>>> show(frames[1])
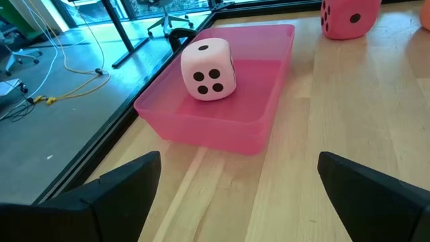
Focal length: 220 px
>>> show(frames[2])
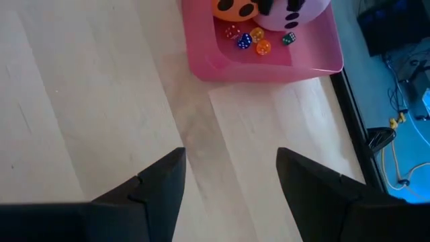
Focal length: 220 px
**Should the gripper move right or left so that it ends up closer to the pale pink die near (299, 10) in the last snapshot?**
Right.

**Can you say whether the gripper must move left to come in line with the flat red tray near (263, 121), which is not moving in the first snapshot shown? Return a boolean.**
False

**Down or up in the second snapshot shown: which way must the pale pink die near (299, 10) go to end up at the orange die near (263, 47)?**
Down.

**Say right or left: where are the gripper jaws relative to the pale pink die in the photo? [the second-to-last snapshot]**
Right.

